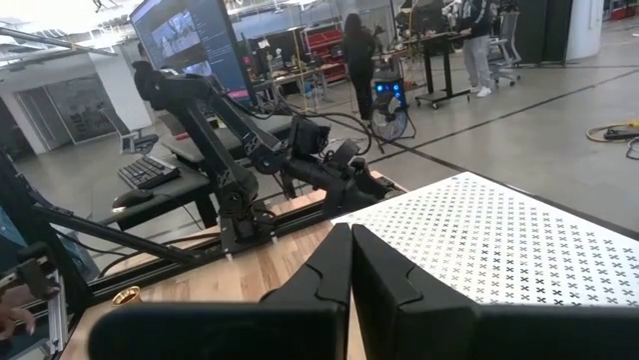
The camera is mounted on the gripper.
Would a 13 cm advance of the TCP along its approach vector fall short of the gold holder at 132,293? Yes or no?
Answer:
yes
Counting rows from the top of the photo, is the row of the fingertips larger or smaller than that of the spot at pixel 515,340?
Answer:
smaller
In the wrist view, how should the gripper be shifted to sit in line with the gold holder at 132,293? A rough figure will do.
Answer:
left: 25 cm, down: 22 cm
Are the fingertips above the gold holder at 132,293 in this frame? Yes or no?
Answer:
yes
